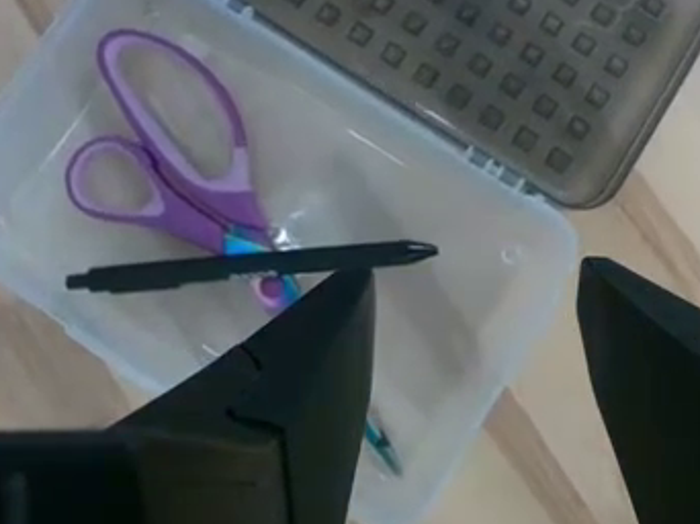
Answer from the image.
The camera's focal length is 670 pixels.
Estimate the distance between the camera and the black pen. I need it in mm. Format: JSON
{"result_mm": 271}
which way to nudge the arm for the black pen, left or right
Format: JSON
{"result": "left"}
